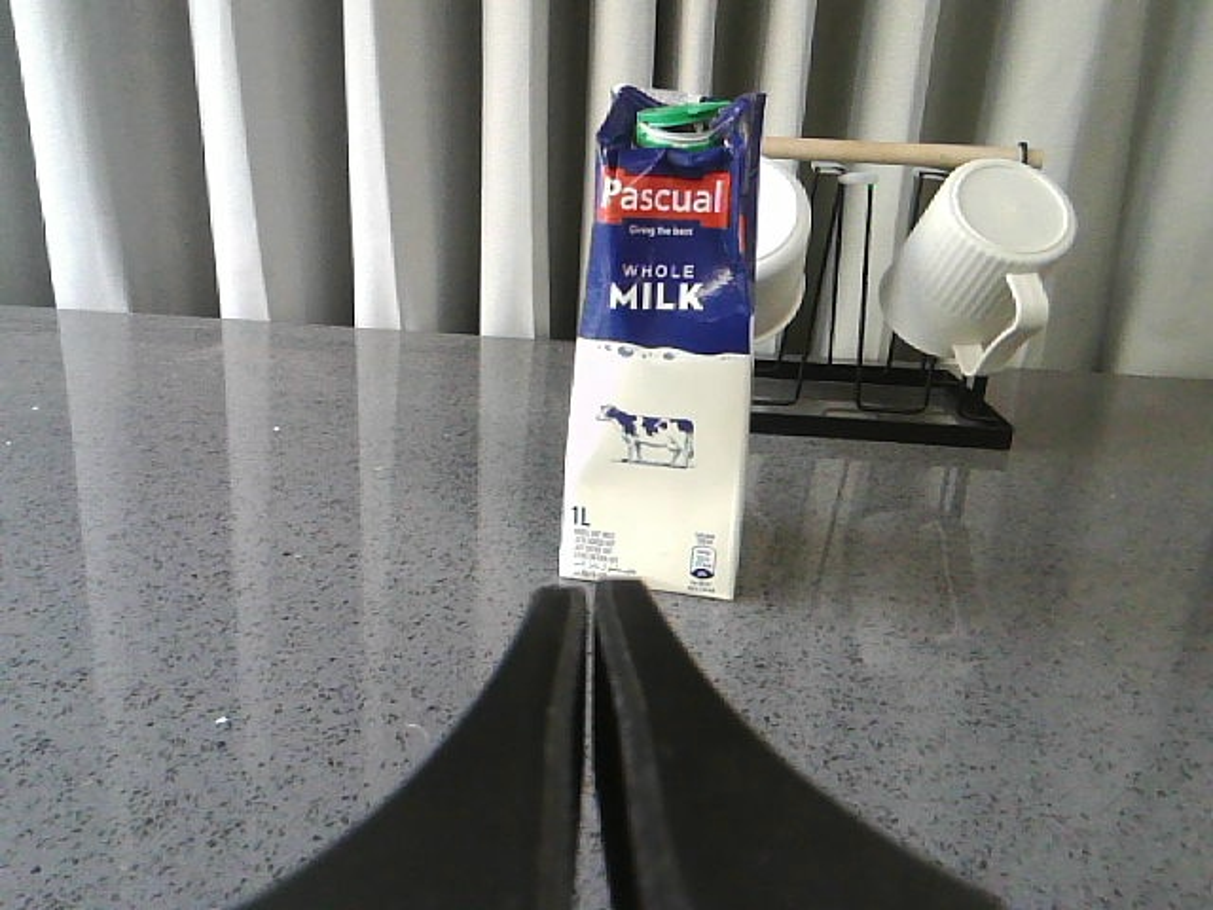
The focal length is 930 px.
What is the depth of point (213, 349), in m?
0.708
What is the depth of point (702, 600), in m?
0.385
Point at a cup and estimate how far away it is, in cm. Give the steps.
Pixel: (961, 292)
Endpoints: (918, 224), (1048, 302)
Size in the image = √((1048 - 918)² + (302 - 224)²) = 152 px
Real size ≈ 8.4 cm
Depth = focal length · real size / size in the image = 930 · 8.4 / 152 = 51.4 cm
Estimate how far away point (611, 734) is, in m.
0.087
